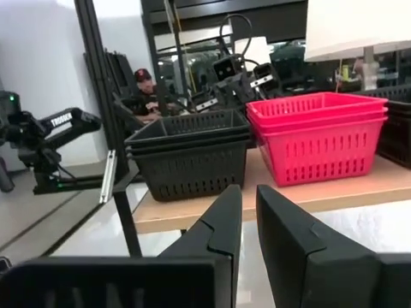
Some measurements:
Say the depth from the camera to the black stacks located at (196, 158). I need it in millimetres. 249 millimetres
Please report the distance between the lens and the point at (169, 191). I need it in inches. 10.5 inches
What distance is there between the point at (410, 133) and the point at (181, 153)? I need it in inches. 7.8 inches
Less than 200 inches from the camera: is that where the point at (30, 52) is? yep
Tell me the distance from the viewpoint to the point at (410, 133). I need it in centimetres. 23.0 centimetres
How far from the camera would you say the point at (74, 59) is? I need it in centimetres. 262.0 centimetres
